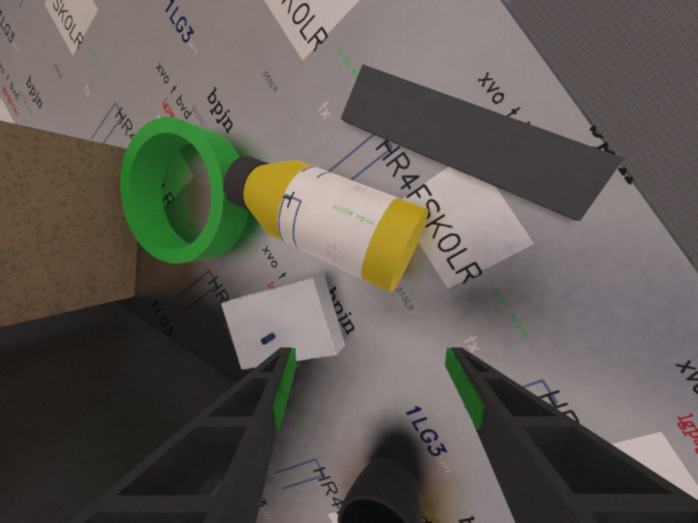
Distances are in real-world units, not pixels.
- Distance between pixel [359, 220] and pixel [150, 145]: 17 cm
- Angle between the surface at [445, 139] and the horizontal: 0 degrees
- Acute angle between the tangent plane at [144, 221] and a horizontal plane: 90 degrees
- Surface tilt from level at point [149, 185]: 90 degrees
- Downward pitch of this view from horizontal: 68 degrees
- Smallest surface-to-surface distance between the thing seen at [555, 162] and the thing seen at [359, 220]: 3 cm
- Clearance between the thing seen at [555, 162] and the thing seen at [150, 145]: 8 cm
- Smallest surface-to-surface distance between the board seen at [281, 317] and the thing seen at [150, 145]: 3 cm
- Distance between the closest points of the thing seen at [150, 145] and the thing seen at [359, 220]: 1 cm
